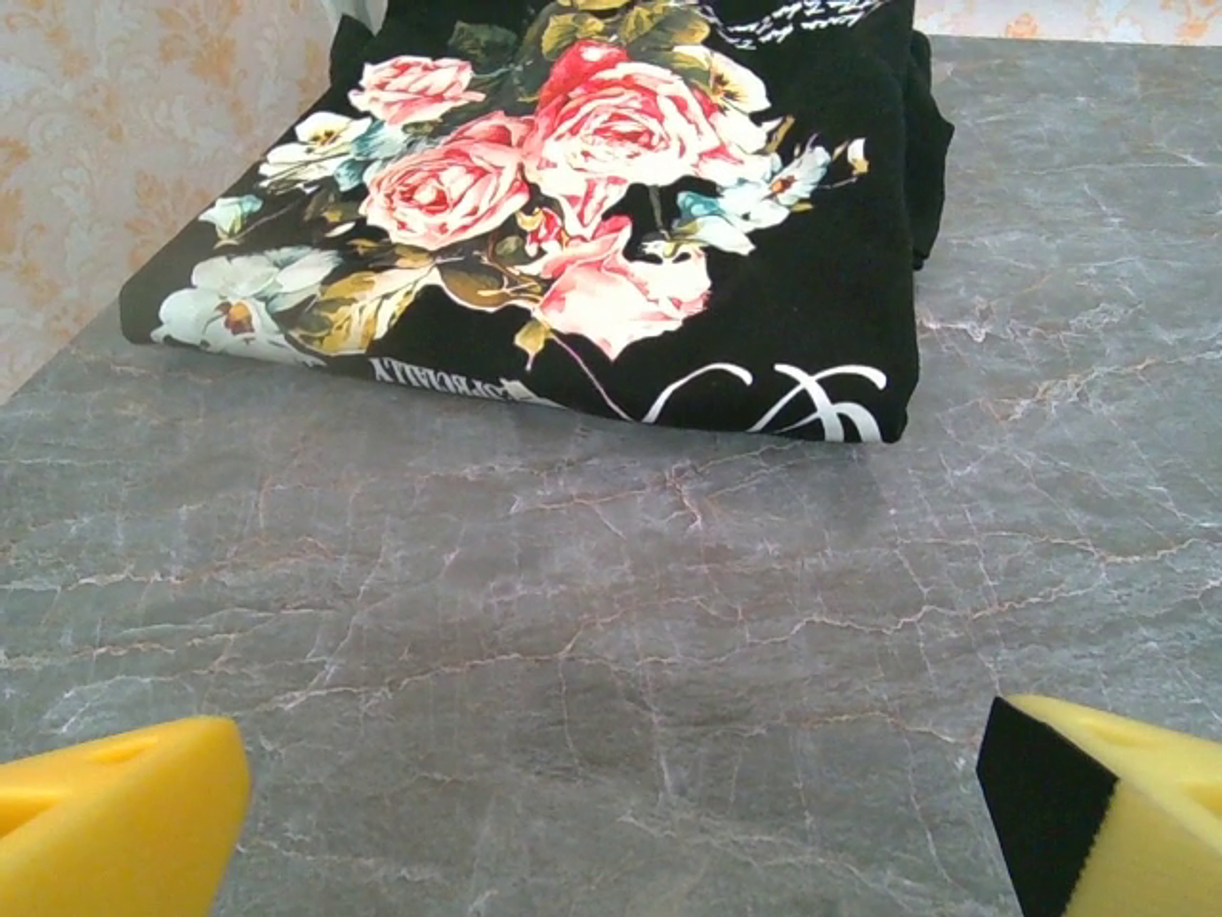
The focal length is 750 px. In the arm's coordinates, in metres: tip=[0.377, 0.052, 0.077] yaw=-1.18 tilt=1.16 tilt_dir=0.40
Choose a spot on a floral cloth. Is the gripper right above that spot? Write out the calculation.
Floral cloth: at (652, 211)
Going straight down, the gripper lands at: (627, 865)
Error right in the picture ~ 0.012 m
Error up in the picture ~ 0.177 m
Picture right, in the arm's axes = (cos(yaw), sin(yaw)) = (cos(-1.18), sin(-1.18)) = (0.381, -0.925)
Picture up, in the arm's axes = (-sin(yaw), cos(yaw)) = (0.925, 0.381)
Move = error right * picture right + error up * picture up = 0.012 * (0.381, -0.925) + 0.177 * (0.925, 0.381) = (0.168, 0.056) m
Target = tip + move = (0.377, 0.052) + (0.168, 0.056) = (0.545, 0.108) m
Length of the move = sqrt(0.168**2 + 0.056**2) = 0.177 m
Lined up (within 0.02 m)? 0.177 >= 0.02, so no
